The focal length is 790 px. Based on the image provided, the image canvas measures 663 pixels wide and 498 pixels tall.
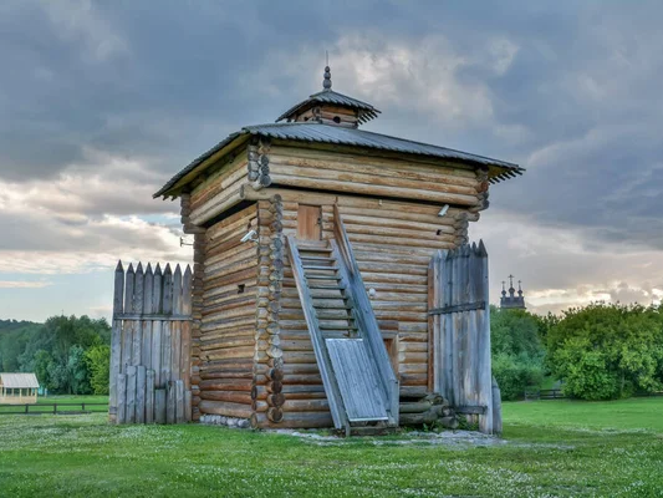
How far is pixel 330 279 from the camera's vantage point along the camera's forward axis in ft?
71.5

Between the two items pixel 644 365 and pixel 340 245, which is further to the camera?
pixel 644 365

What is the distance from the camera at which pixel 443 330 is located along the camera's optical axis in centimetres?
2260

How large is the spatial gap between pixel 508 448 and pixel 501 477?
4572 mm

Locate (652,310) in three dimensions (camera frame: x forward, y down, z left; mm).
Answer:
(62906, 4920, -25651)

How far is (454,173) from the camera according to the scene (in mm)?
24648

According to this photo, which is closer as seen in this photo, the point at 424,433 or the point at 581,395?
the point at 424,433

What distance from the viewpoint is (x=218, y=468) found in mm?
12442

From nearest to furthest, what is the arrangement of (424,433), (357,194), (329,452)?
1. (329,452)
2. (424,433)
3. (357,194)

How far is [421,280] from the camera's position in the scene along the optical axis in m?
23.9

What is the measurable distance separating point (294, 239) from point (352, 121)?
9.23 meters

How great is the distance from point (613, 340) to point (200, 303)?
138ft

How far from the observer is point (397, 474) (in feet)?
39.3

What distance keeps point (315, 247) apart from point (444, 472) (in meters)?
11.0

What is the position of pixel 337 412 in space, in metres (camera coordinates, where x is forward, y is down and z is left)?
(18.58, 3.84, -0.15)

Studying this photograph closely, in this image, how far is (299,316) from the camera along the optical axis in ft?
71.1

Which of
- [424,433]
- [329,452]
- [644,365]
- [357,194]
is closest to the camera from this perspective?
[329,452]

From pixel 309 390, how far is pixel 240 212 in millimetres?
5935

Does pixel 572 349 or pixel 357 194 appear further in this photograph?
pixel 572 349

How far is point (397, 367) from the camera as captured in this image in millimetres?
23037

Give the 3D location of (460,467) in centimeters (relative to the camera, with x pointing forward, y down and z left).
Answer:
(1291, 357, -211)

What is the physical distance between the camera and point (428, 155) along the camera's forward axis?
23553 millimetres

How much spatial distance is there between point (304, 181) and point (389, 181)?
9.43 ft
